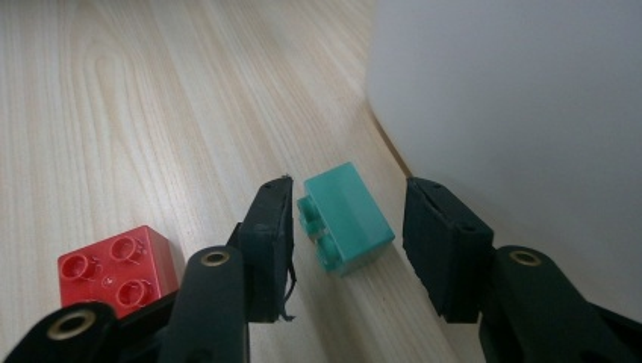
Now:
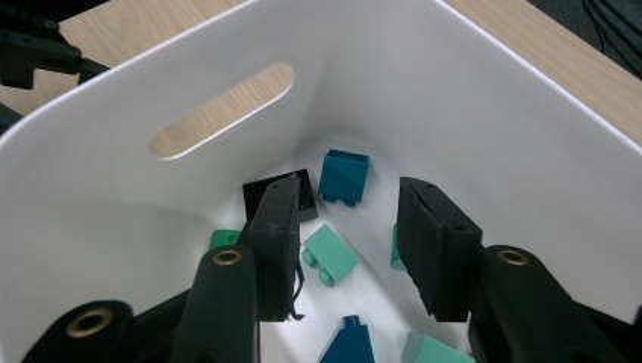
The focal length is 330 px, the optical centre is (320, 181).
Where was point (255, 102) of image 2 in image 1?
out of view
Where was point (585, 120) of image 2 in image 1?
out of view
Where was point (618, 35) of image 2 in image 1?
out of view
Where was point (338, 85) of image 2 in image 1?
out of view
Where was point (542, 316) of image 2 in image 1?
on the gripper
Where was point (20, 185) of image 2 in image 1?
out of view
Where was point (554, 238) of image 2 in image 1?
out of view
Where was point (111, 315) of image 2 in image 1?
on the gripper
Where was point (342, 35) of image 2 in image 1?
out of view
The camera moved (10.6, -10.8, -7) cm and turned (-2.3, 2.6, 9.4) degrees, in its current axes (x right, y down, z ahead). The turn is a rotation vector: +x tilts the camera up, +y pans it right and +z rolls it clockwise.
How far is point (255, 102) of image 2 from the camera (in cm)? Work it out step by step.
Match in image 1: out of view, so can't triangulate
Depth ≈ 29.3 cm
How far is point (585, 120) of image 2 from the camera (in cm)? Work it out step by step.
Match in image 1: out of view, so can't triangulate
Depth ≈ 11.2 cm
